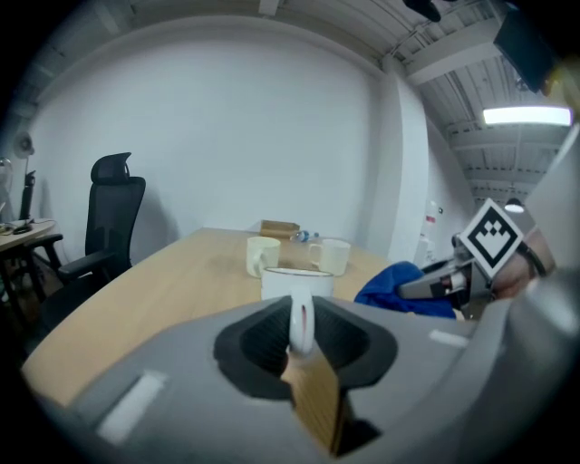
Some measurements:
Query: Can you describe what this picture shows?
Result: A gripper's wide-angle view of a light wooden table with pale mugs, a blue cloth and a small brown box on it, with an office chair to the left and a white wall behind.
Query: Which would the camera see as farther away: pixel (387, 291) or pixel (211, 263)?
Result: Pixel (211, 263).
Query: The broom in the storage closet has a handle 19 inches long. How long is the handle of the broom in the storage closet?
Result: 19 inches
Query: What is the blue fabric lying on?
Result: The wooden table
Query: Which is the more distant of the cloth at (399, 289) and pixel (180, 301)?
Result: Pixel (180, 301).
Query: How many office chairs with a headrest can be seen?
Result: One
Query: Determine whether pixel (348, 139) or pixel (399, 304) is closer to the camera.
Result: Pixel (399, 304).
